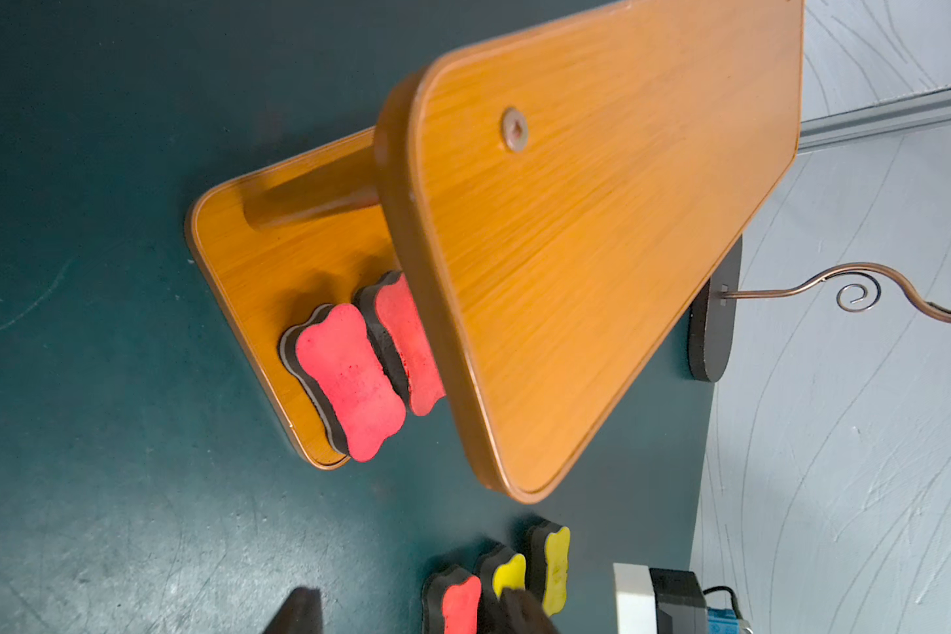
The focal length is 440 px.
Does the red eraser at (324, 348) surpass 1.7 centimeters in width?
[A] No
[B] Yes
[B] Yes
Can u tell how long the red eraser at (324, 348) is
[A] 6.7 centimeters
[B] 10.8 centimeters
[A] 6.7 centimeters
